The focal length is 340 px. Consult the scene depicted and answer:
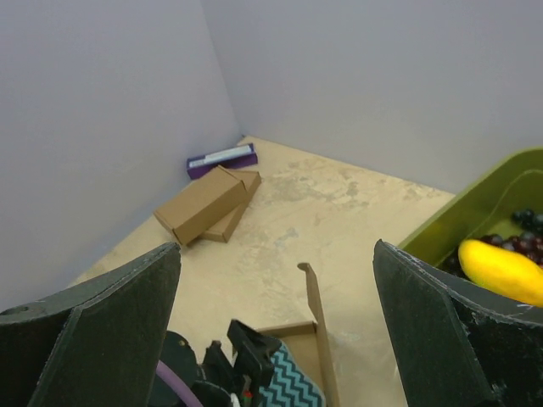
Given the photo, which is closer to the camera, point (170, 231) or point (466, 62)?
point (466, 62)

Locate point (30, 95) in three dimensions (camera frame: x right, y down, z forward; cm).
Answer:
(-44.7, -20.4, 59.3)

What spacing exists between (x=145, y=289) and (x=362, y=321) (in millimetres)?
485

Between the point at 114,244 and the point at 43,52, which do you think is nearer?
the point at 43,52

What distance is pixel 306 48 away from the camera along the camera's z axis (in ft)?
2.245

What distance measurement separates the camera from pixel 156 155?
833mm

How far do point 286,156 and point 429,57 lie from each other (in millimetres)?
430

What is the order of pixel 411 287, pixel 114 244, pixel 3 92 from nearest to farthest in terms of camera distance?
pixel 411 287 < pixel 3 92 < pixel 114 244

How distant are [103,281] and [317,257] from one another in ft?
1.848

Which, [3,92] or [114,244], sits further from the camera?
[114,244]

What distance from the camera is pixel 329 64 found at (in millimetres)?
673

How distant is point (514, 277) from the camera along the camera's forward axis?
0.420 m

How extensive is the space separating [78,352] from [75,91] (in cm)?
72.3

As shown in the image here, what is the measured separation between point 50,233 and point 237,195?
40.1 cm

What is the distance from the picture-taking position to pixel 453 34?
501 millimetres

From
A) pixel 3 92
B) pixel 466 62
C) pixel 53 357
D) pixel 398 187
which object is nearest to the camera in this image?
pixel 53 357

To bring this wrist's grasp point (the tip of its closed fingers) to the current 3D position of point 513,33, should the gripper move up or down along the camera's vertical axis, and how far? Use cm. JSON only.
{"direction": "up", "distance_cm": 25.9}

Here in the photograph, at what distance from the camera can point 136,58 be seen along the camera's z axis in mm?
716

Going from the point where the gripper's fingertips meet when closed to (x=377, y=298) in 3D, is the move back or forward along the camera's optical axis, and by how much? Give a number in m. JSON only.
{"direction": "forward", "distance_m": 0.407}

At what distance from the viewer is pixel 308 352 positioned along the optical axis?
517mm

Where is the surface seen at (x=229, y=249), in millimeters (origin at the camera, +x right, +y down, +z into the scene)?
(-102, 86, 701)

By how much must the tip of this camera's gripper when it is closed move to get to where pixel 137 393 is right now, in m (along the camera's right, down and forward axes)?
(-0.043, 0.041, -0.045)

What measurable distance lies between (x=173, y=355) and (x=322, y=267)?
1.302 ft

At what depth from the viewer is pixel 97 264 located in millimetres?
755

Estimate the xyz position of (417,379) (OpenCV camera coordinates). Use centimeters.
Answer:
(4.3, 5.3, 10.2)

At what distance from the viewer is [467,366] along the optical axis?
0.246 feet

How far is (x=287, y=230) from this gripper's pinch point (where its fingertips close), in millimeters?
557
